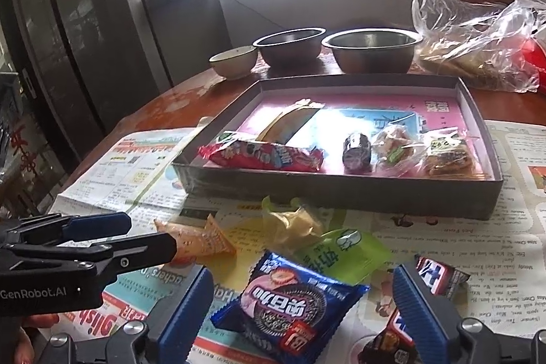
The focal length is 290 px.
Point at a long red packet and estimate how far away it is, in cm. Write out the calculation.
Position in the image: (262, 153)
Edges: (199, 149), (323, 156)
Span in the image = sqrt((323 - 199)^2 + (156 - 149)^2) = 124 px
True span ≈ 11.4 cm
Depth = focal length * true span / span in the image = 290 * 11.4 / 124 = 26.7 cm
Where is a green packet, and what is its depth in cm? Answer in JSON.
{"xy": [344, 250], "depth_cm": 19.4}
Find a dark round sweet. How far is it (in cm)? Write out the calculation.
Position in the image: (358, 151)
Edges: (342, 153), (371, 153)
Span in the image = 371 - 342 = 29 px
True span ≈ 2.5 cm
Depth = focal length * true span / span in the image = 290 * 2.5 / 29 = 25.0 cm
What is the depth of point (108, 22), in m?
0.743
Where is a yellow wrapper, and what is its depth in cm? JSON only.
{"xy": [291, 222], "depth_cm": 19.9}
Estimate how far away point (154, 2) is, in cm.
79.1
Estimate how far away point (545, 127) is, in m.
0.276
